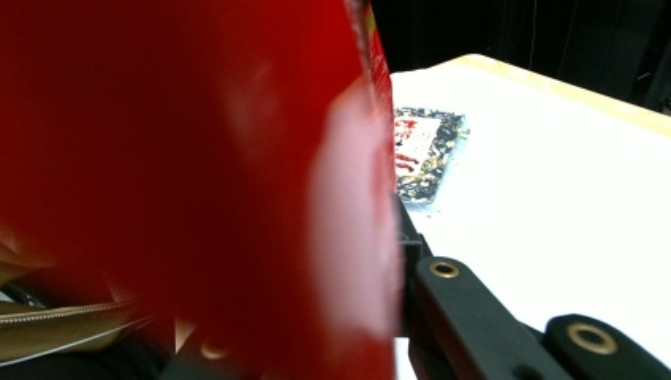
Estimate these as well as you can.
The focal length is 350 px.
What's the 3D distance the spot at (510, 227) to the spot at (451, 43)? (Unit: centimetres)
133.9
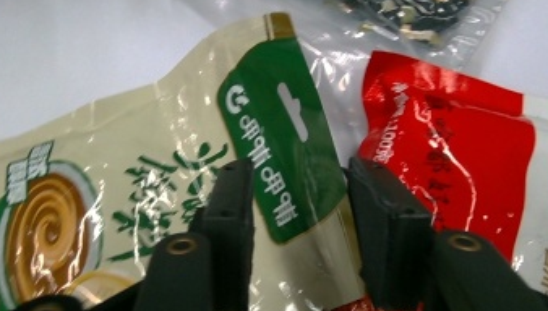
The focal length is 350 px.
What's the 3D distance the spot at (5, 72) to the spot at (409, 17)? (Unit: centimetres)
22.0
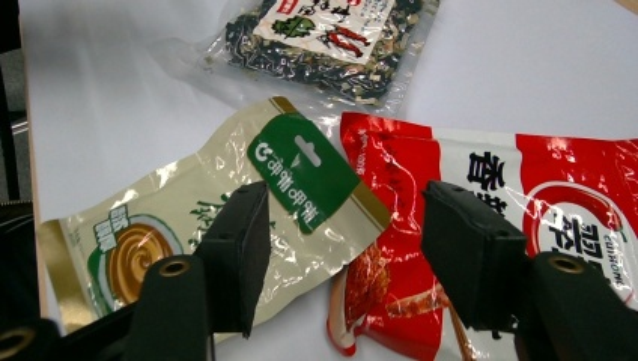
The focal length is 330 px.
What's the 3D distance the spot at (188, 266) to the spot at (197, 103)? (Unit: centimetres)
22.0
